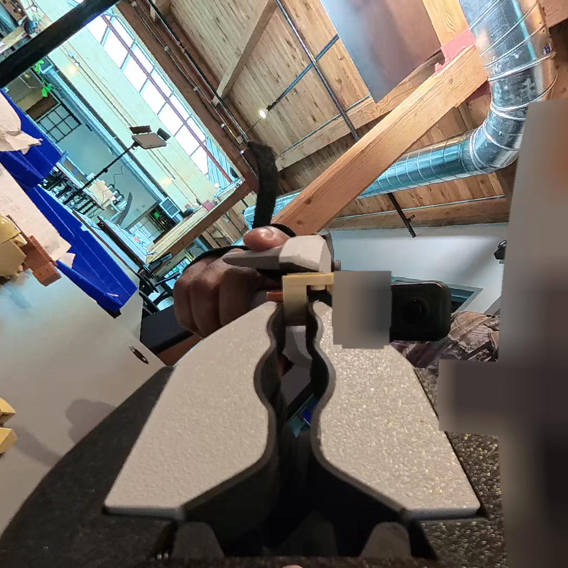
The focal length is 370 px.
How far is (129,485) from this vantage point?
0.062 metres

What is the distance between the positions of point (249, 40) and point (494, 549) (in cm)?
501.8

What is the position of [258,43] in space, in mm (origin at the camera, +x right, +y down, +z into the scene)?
(-260, -2655, 4743)

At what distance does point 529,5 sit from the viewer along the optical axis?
1.681m

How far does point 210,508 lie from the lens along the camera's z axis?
59 mm

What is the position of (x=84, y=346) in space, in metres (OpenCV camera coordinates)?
(-0.194, 0.067, 0.365)

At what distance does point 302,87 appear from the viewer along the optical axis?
4.661 meters

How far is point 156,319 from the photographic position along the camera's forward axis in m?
1.163

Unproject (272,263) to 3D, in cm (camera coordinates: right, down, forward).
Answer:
(-0.5, -0.7, 19.0)

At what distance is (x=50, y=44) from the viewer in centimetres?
132.7

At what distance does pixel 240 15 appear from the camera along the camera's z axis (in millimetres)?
4614

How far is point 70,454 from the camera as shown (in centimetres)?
6.9

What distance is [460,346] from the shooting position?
86.2cm
